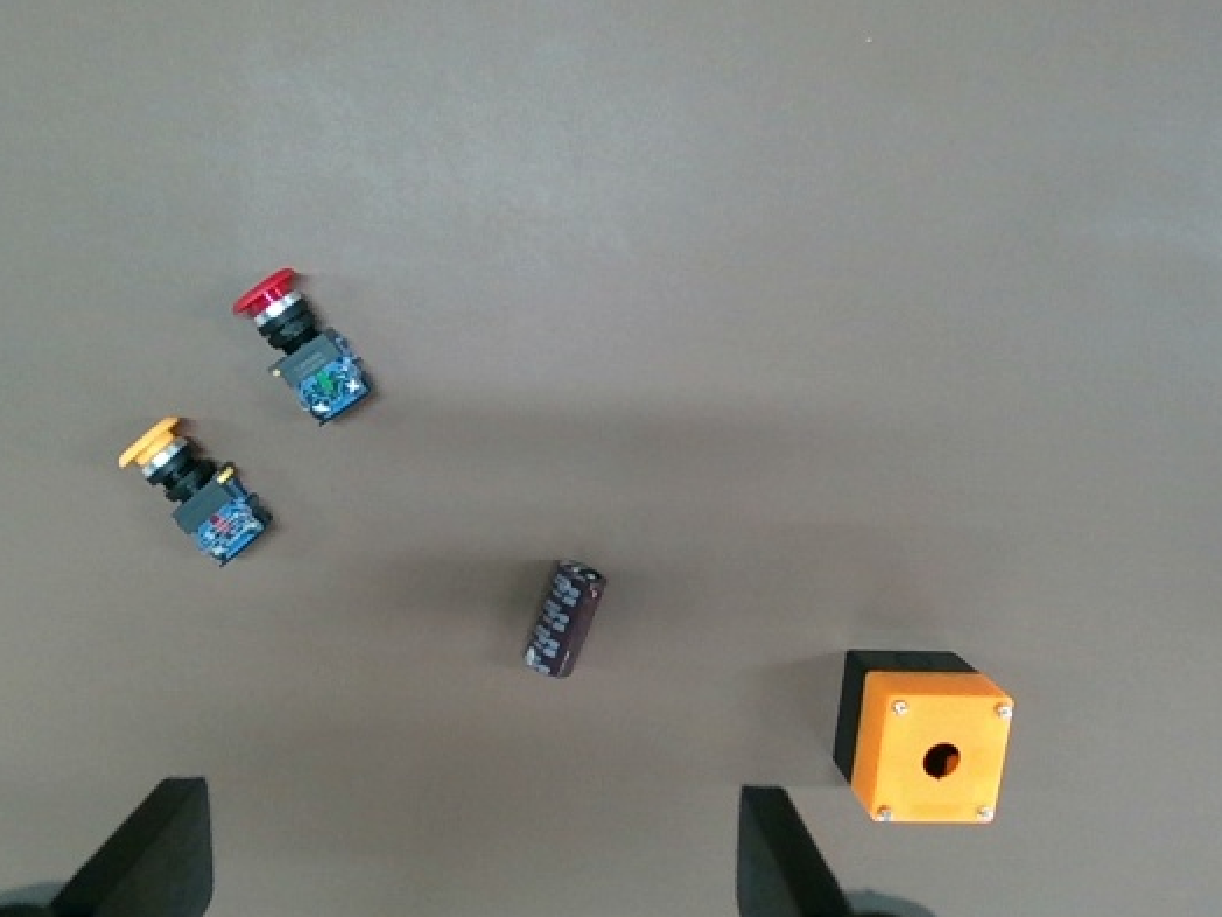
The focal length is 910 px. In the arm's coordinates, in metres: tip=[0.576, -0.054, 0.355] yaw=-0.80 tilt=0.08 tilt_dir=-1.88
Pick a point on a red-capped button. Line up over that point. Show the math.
Red-capped button: pixel (292, 337)
Going straight down, the gripper lands at: (492, 467)
Offset right in the image ≈ -0.103 m
Offset up in the image ≈ 0.076 m
Image right, in the arm's axes = (cos(yaw), sin(yaw)) = (cos(-0.80), sin(-0.80)) = (0.697, -0.717)
Image up, in the arm's axes = (-sin(yaw), cos(yaw)) = (0.717, 0.697)
Move = offset right × image right + offset up × image up = -0.103 × (0.697, -0.717) + 0.076 × (0.717, 0.697) = (-0.017, 0.127) m
Target = tip + move = (0.576, -0.054) + (-0.017, 0.127) = (0.559, 0.073) m
Distance to move = √((-0.017)² + 0.127²) = 0.128 m
Lined up before the move (within 0.02 m)? 0.128 ≥ 0.02, so no
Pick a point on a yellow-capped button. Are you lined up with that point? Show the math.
Yellow-capped button: pixel (187, 477)
Going straight down, the gripper lands at: (492, 467)
Offset right in the image ≈ -0.163 m
Offset up in the image ≈ 0.003 m
Image right, in the arm's axes = (cos(yaw), sin(yaw)) = (cos(-0.80), sin(-0.80)) = (0.697, -0.717)
Image up, in the arm's axes = (-sin(yaw), cos(yaw)) = (0.717, 0.697)
Move = offset right × image right + offset up × image up = -0.163 × (0.697, -0.717) + 0.003 × (0.717, 0.697) = (-0.111, 0.119) m
Target = tip + move = (0.576, -0.054) + (-0.111, 0.119) = (0.465, 0.065) m
Distance to move = √((-0.111)² + 0.119²) = 0.163 m
Lined up (within 0.02 m)? 0.163 ≥ 0.02, so no
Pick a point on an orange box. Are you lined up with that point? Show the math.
Orange box: pixel (926, 740)
Going straight down, the gripper lands at: (492, 467)
Offset right in the image ≈ 0.238 m
Offset up in the image ≈ -0.147 m
Image right, in the arm's axes = (cos(yaw), sin(yaw)) = (cos(-0.80), sin(-0.80)) = (0.697, -0.717)
Image up, in the arm's axes = (-sin(yaw), cos(yaw)) = (0.717, 0.697)
Move = offset right × image right + offset up × image up = 0.238 × (0.697, -0.717) + (-0.147) × (0.717, 0.697) = (0.060, -0.273) m
Target = tip + move = (0.576, -0.054) + (0.060, -0.273) = (0.636, -0.327) m
Distance to move = √(0.060² + (-0.273)²) = 0.280 m
Lined up (within 0.02 m)? 0.280 ≥ 0.02, so no
